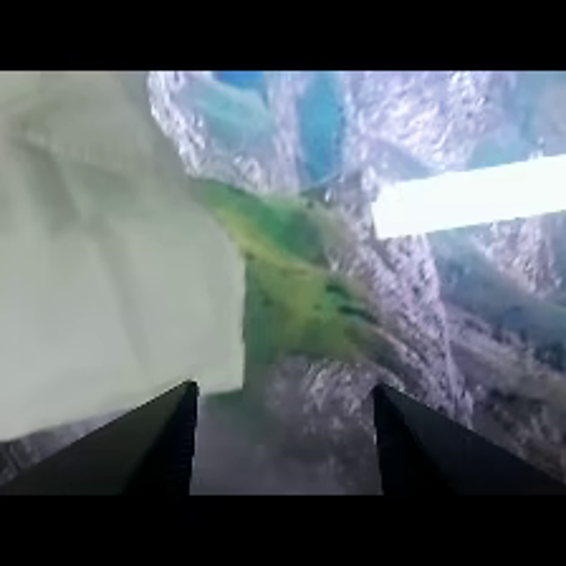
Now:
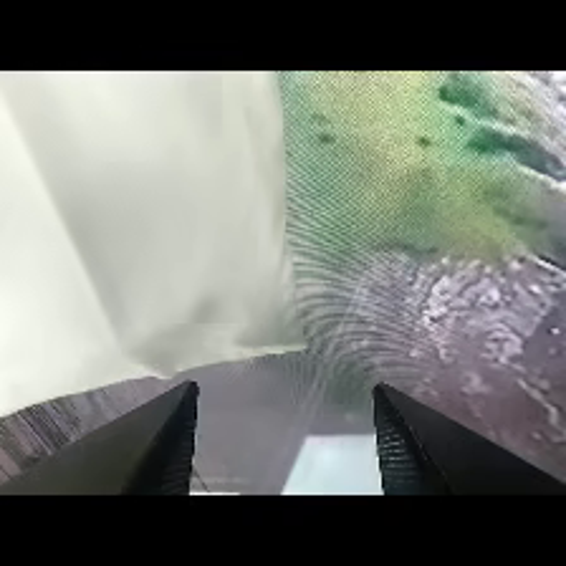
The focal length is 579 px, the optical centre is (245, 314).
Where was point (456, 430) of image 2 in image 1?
on the gripper
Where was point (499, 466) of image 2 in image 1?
on the gripper
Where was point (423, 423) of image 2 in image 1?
on the gripper
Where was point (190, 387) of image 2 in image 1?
on the gripper
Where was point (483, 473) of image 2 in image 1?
on the gripper
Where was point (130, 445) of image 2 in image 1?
on the gripper
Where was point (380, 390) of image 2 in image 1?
on the gripper
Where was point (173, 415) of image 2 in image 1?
on the gripper
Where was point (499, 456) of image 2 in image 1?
on the gripper
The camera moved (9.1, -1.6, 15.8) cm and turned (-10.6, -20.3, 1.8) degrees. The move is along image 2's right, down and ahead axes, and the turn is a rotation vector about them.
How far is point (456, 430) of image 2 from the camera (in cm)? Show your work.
Match in image 1: it moves with the camera, so can't triangulate
Depth ≈ 12.7 cm
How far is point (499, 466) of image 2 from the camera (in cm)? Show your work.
Match in image 1: it moves with the camera, so can't triangulate
Depth ≈ 10.9 cm
